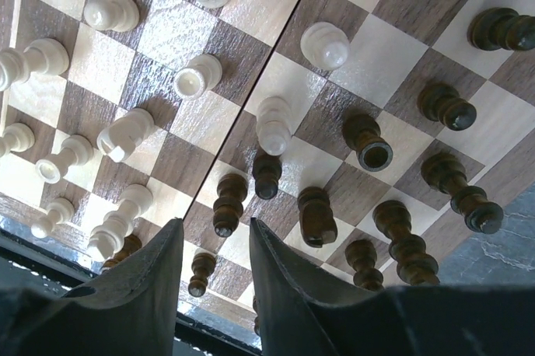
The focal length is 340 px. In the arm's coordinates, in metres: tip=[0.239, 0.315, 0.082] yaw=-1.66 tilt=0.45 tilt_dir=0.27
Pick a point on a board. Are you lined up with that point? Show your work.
Board: at (412, 50)
Going straight down, the gripper lands at: (218, 217)
Error right in the image ≈ 0.080 m
Error up in the image ≈ 0.070 m
Image right, in the arm's axes = (cos(yaw), sin(yaw)) = (cos(-1.66), sin(-1.66)) = (-0.089, -0.996)
Image up, in the arm's axes = (-sin(yaw), cos(yaw)) = (0.996, -0.089)
Move = error right × image right + error up × image up = 0.080 × (-0.089, -0.996) + 0.070 × (0.996, -0.089) = (0.063, -0.086) m
Goal = tip + move = (0.239, 0.315) + (0.063, -0.086) = (0.302, 0.229) m
Distance to move = √(0.063² + (-0.086)²) = 0.107 m
Lined up (within 0.02 m)? 0.107 ≥ 0.02, so no
